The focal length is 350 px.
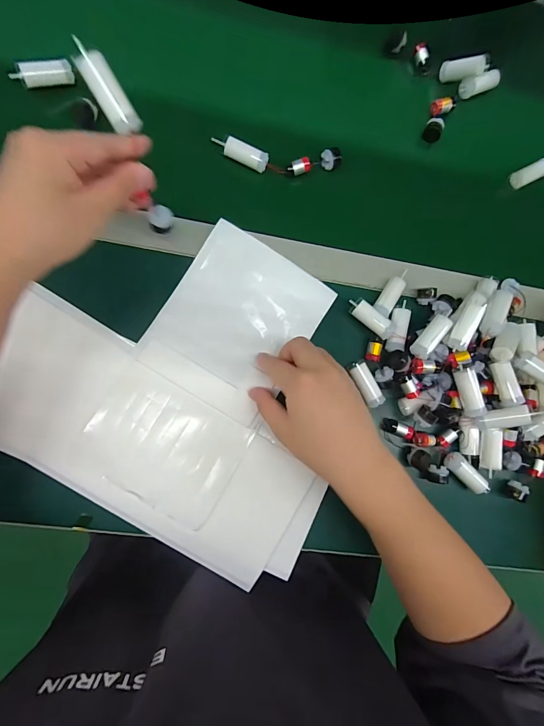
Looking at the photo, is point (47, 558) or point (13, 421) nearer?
point (13, 421)

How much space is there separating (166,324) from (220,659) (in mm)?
295

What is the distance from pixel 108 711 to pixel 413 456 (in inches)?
12.68

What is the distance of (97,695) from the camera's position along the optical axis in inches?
8.86

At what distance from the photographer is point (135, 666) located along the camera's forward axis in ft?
0.82

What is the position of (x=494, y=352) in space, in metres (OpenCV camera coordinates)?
(0.230, -0.011, 0.361)

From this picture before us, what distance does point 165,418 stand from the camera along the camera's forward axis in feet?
1.20

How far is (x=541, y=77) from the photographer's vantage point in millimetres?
623

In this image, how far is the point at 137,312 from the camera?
1.316 feet

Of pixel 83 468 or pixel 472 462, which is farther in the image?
pixel 472 462

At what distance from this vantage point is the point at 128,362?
1.188 feet

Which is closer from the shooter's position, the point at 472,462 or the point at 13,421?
the point at 13,421

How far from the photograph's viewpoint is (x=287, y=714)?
22.7 cm

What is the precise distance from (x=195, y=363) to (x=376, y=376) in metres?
0.20

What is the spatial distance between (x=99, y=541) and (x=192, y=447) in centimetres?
21.7

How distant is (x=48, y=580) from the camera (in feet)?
1.39

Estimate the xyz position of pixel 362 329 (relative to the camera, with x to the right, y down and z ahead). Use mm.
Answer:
(101, -38, 389)

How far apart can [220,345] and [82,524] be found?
0.733 ft

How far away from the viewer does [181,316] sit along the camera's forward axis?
14.86 inches

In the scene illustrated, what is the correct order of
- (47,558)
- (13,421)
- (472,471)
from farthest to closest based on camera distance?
(47,558) > (472,471) > (13,421)

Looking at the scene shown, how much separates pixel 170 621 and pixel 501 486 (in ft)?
1.25

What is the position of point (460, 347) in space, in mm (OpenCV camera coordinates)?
(196, -16, 363)

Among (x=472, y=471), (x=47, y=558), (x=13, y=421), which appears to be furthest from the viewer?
(x=47, y=558)
